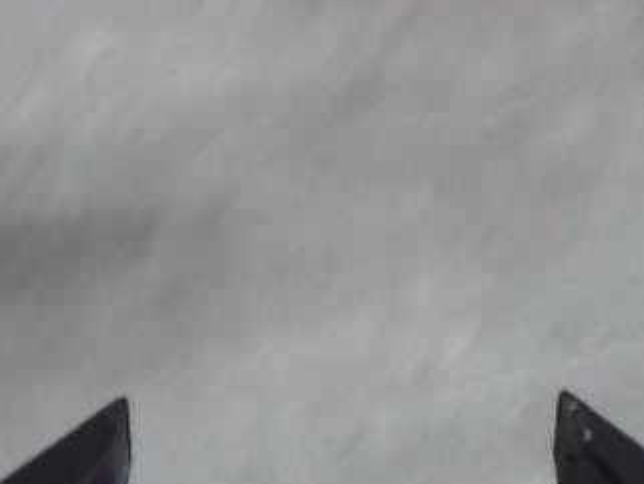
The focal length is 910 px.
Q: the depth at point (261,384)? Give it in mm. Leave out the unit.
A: 244
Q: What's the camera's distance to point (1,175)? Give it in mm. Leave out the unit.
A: 229
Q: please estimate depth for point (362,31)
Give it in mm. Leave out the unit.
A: 273
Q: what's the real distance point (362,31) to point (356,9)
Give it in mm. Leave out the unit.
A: 7
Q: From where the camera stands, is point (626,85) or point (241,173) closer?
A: point (241,173)
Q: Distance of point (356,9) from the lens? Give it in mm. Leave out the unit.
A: 273
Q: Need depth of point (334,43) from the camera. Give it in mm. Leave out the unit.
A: 269
